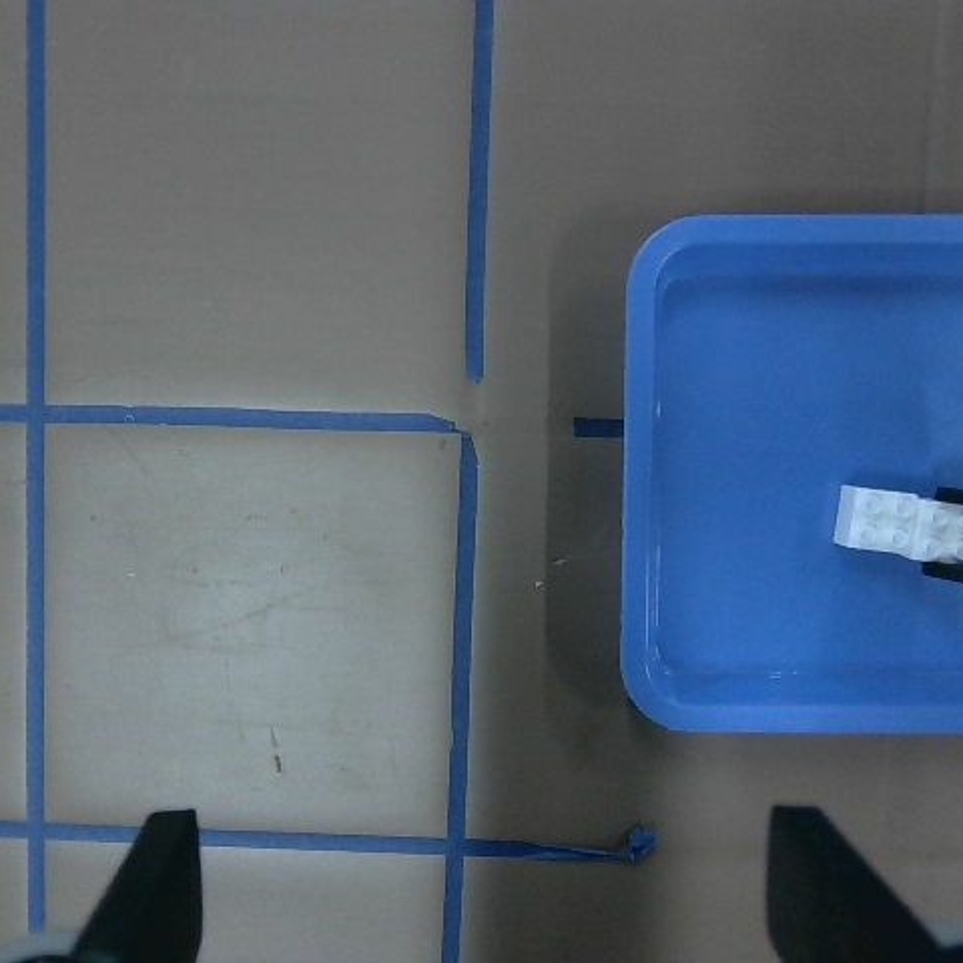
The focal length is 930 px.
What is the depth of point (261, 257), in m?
0.506
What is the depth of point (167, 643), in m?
0.524
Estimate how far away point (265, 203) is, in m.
0.503
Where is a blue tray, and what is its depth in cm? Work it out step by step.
Location: (809, 356)
Endpoints: (837, 217), (837, 731)
Apparent span = 731 - 217 = 514 px
Actual span ≈ 26.2 cm
Distance = focal length · actual span / apparent span = 930 · 26.2 / 514 = 47.4 cm
